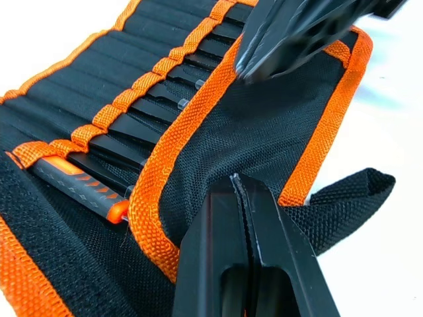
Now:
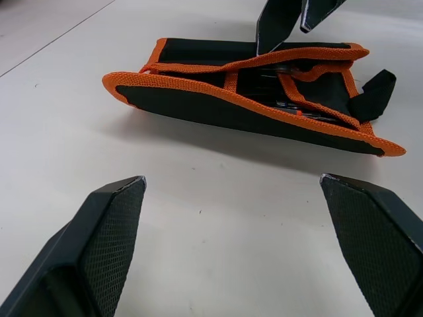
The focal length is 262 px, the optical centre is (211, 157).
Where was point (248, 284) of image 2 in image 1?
out of view
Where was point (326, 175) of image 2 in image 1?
on the gripper
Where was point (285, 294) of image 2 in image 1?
out of view
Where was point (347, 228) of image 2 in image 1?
on the gripper
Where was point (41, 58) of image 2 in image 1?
out of view
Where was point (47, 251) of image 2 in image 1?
on the gripper
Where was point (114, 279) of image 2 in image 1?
on the gripper
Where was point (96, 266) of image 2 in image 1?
on the gripper
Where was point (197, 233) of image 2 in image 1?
out of view
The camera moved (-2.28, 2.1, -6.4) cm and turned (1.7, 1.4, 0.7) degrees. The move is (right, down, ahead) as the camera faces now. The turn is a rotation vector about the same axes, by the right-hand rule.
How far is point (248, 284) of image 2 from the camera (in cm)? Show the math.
In image 1: out of view, so can't triangulate
Depth by eye ≈ 11.9 cm
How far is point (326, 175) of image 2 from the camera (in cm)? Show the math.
In image 1: it moves with the camera, so can't triangulate
Depth by eye ≈ 10.0 cm
